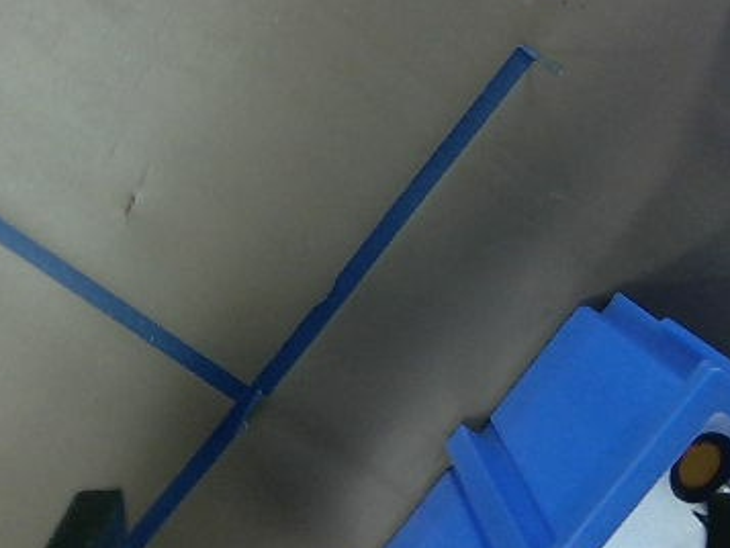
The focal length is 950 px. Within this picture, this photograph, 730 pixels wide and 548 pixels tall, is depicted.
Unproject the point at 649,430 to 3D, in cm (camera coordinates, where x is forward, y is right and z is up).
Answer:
(33.8, 9.8, -5.4)

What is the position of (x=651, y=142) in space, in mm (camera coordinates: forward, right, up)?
(442, 132, 61)

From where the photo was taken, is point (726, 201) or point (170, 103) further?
point (726, 201)

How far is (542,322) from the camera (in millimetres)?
459

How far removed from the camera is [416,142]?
43.0 cm

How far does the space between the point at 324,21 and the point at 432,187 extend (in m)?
0.09

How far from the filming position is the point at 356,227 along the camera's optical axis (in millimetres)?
438

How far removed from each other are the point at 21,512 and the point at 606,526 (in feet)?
0.91

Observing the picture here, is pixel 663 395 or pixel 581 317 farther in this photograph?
pixel 581 317

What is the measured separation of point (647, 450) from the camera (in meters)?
0.33

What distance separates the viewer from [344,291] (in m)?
0.45

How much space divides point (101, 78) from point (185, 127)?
0.139 ft

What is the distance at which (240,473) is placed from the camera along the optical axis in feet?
1.52

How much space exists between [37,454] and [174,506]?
0.07 meters

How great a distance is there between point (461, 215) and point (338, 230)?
57mm

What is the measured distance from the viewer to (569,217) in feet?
1.47

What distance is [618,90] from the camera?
1.425ft

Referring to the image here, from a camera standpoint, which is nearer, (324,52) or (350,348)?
(324,52)

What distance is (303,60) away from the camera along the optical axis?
1.366ft

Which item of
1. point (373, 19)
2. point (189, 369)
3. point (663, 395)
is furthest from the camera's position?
point (189, 369)

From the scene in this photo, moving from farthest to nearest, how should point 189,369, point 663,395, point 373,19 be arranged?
point 189,369 → point 373,19 → point 663,395

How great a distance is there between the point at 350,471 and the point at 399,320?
7.9 centimetres

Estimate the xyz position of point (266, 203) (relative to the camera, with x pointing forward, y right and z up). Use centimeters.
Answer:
(43.1, -4.5, 3.2)
